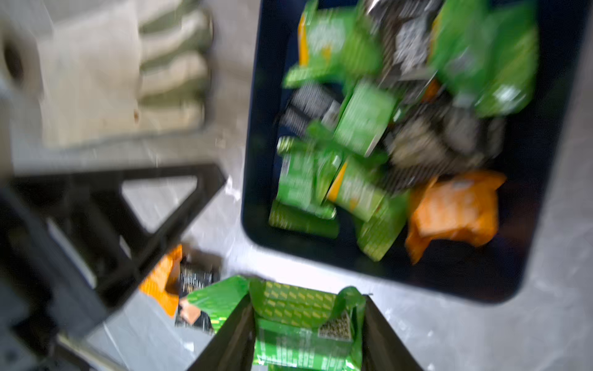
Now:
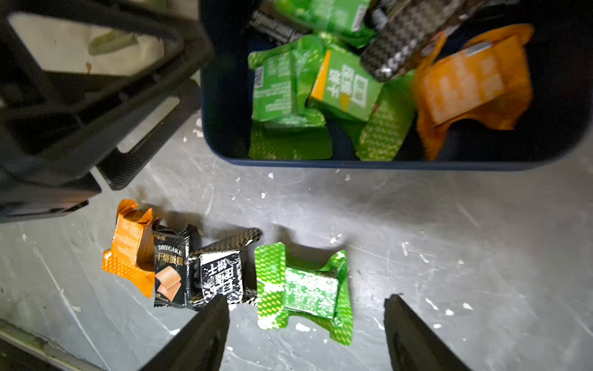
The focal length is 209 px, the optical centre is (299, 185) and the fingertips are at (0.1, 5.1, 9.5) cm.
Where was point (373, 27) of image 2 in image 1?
[384, 147]
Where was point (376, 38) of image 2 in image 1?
[385, 164]
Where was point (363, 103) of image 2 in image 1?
[366, 209]
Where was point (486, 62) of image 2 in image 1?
[466, 196]
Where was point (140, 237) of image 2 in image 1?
[170, 268]
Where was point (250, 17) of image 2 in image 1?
[283, 117]
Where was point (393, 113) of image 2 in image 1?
[389, 218]
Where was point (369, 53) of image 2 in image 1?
[377, 174]
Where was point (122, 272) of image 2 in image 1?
[149, 291]
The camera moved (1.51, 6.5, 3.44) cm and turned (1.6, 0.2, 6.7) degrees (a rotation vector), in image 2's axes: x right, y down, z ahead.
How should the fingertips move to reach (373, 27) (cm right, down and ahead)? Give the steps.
In image 1: (384, 147)
Lens distortion: small
Corrected for the turn = (384, 147) rotated by (-1.6, -0.2, -6.7) degrees = (378, 144)
Disparity in y = 144 − 27 = 117 px
Pixels from centre = 144 − 185 = -41 px
Depth = (focal length × move down − pixels from centre × move ahead) / disparity = (209 × 6.5 − (-41) × 3.44) / 117 = (1358.5 − (-141.04)) / 117 = 1499.54 / 117 = 12.8 cm
Right of the camera ≈ 4.6 cm
Down from the camera ≈ -9.1 cm
From the fingertips = (right, down, depth) − fingertips = (4.6, -9.1, 12.8) − (0.1, 5.1, 9.5) = (4.5, -14.2, 3.3) cm
Is that point where the fingertips would close? no
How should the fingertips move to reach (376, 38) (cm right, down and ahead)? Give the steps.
In image 1: (385, 164)
Lens distortion: small
Corrected for the turn = (385, 164) rotated by (-1.6, -0.2, -6.7) degrees = (381, 160)
Disparity in y = 160 − 38 = 122 px
Pixels from centre = 160 − 185 = -25 px
Depth = (focal length × move down − pixels from centre × move ahead) / disparity = (209 × 6.5 − (-25) × 3.44) / 122 = (1358.5 − (-86)) / 122 = 1444.5 / 122 = 11.8 cm
Right of the camera ≈ 4.4 cm
Down from the camera ≈ -7.7 cm
From the fingertips = (right, down, depth) − fingertips = (4.4, -7.7, 11.8) − (0.1, 5.1, 9.5) = (4.3, -12.8, 2.3) cm
Is that point where the fingertips would close? no
